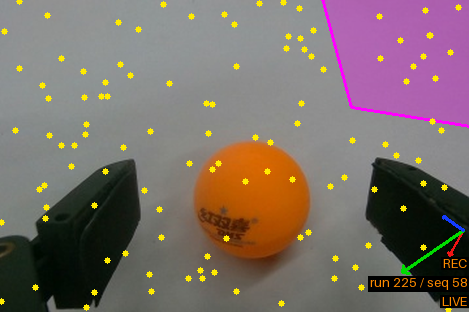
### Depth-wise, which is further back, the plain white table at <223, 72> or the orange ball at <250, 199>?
plain white table

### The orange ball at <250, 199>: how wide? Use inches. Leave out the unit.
1.5

